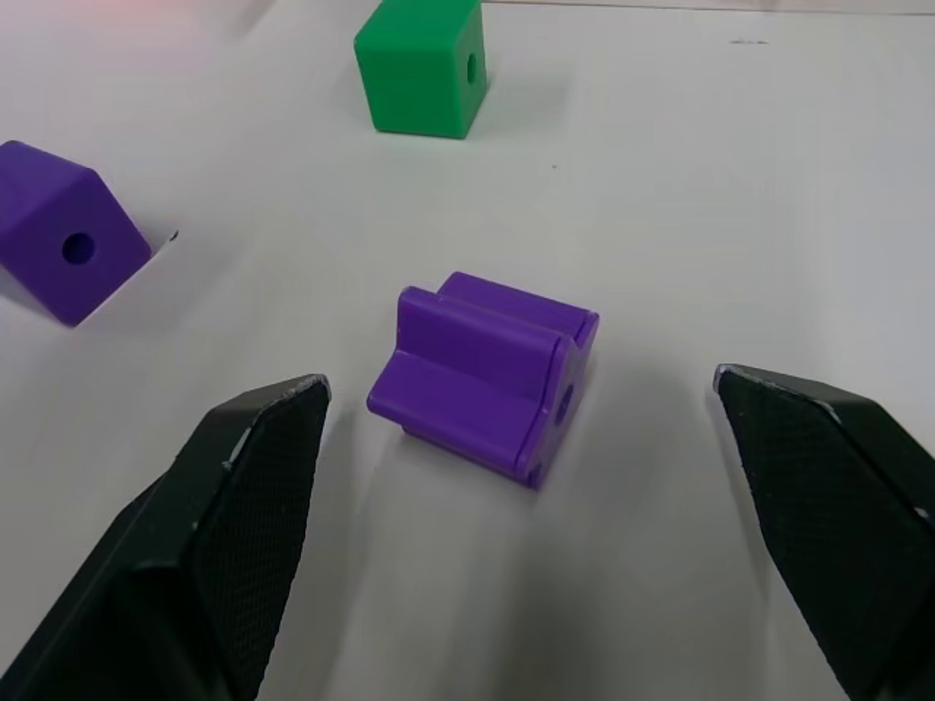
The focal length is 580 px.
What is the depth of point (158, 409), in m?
0.12
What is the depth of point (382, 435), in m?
0.11
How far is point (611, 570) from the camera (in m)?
0.09
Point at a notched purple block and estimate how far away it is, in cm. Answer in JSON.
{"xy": [482, 378], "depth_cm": 9.6}
